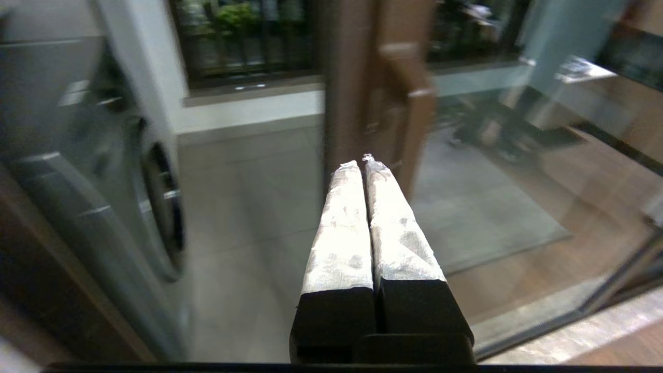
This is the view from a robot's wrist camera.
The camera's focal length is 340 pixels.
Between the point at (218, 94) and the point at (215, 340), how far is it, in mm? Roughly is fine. 1516 millimetres.
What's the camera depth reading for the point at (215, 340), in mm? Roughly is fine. 1191 millimetres.
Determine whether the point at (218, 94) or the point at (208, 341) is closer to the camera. The point at (208, 341).
